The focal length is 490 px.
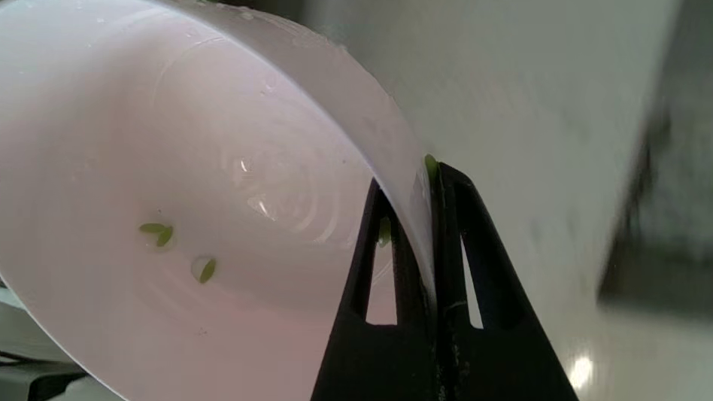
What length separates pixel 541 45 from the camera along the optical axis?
1.220ft

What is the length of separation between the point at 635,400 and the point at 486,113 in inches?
11.25

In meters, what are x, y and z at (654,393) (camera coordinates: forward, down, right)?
(0.411, 0.170, 0.262)

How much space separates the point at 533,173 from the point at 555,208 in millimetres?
35

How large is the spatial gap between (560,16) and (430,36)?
10.0 centimetres

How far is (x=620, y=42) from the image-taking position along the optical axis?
36.1 cm

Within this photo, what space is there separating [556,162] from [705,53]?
331 mm

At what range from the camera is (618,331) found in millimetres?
415

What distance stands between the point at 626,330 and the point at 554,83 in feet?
0.74

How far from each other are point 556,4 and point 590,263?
214 mm

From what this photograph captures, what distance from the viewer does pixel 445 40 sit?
38.3cm

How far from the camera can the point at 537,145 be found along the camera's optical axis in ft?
1.28

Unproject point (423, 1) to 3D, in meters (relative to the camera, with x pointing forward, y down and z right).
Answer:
(0.379, -0.157, 0.053)

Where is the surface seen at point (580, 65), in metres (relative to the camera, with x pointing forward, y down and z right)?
(0.371, -0.106, 0.176)

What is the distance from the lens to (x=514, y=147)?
39.4 cm

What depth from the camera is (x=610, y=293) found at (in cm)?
41.3

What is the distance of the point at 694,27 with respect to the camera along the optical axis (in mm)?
551

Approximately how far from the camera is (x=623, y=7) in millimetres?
355
